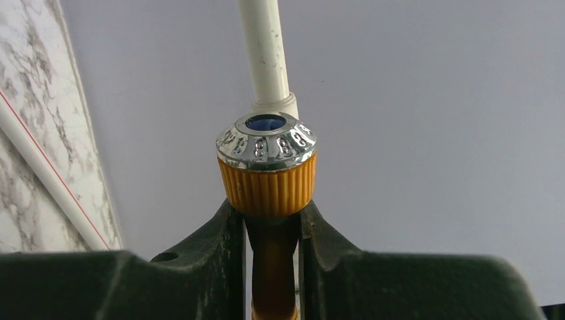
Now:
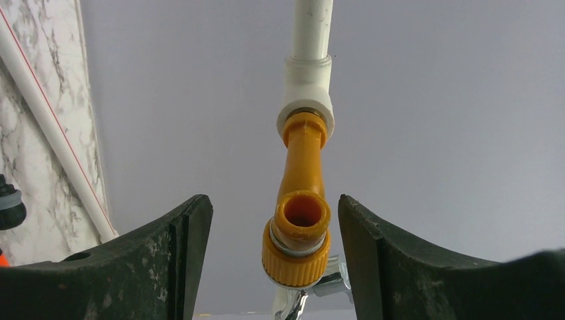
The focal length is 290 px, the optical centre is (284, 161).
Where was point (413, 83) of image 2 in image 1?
[405, 92]
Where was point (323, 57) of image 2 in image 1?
[286, 97]
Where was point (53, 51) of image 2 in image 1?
[59, 126]
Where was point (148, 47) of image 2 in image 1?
[146, 105]
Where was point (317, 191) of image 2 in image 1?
moved
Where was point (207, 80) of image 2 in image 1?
[204, 126]
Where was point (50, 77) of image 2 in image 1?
[58, 151]
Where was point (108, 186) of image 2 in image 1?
[126, 243]
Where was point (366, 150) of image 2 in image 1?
[371, 166]
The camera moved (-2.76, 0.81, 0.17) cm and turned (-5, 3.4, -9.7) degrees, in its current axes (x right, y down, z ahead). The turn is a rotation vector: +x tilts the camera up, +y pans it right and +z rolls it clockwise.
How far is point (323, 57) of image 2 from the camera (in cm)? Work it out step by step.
Same point in image 1: (286, 97)
Lens distortion: small
Without the rotation = (286, 97) rotated by (5, -3.4, 9.7) degrees = (282, 70)
Parallax in x = 282 - 323 = -41 px
Pixels from centre = 282 - 284 = -2 px
Depth = (focal length * move right - pixels from centre * move ahead) / parallax = (290 * (-2.76) - (-2) * 0.17) / (-41) = (-800.4 - (-0.34)) / (-41) = -800.06 / (-41) = 19.5 cm
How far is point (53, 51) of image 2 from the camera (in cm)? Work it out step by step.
Same point in image 1: (59, 126)
Lens distortion: small
Without the rotation = (59, 126) rotated by (5, -3.4, 9.7) degrees = (37, 56)
Parallax in x = 37 - 53 = -16 px
Pixels from centre = 37 - 284 = -247 px
Depth = (focal length * move right - pixels from centre * move ahead) / parallax = (290 * (-2.76) - (-247) * 0.17) / (-16) = (-800.4 - (-41.99)) / (-16) = -758.41 / (-16) = 47.4 cm
